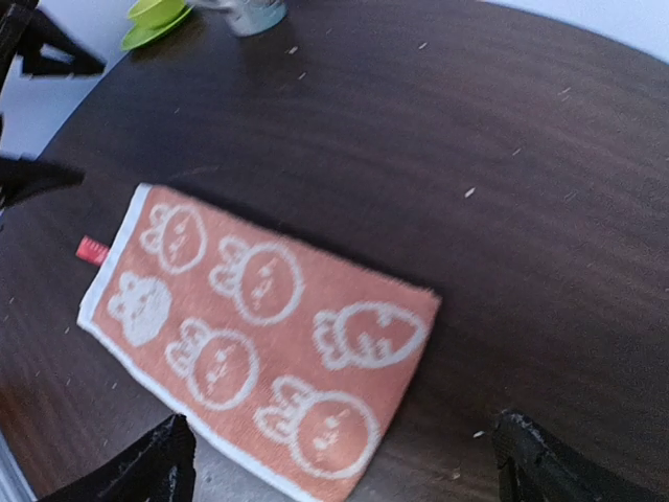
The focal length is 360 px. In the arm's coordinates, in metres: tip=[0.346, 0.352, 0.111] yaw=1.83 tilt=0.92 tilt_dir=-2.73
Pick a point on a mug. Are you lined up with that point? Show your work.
Mug: pixel (247, 16)
Where the gripper would land if it went straight down: (378, 430)
Gap right in the image ≈ -0.119 m
Gap up in the image ≈ 0.416 m
Image right, in the arm's axes = (cos(yaw), sin(yaw)) = (cos(1.83), sin(1.83)) = (-0.256, 0.967)
Image up, in the arm's axes = (-sin(yaw), cos(yaw)) = (-0.967, -0.256)
Move = gap right × image right + gap up × image up = -0.119 × (-0.256, 0.967) + 0.416 × (-0.967, -0.256) = (-0.372, -0.222) m
Goal = tip + move = (0.346, 0.352) + (-0.372, -0.222) = (-0.026, 0.130) m
Distance to move = √((-0.372)² + (-0.222)²) = 0.433 m
Lined up (within 0.02 m)? 0.433 ≥ 0.02, so no
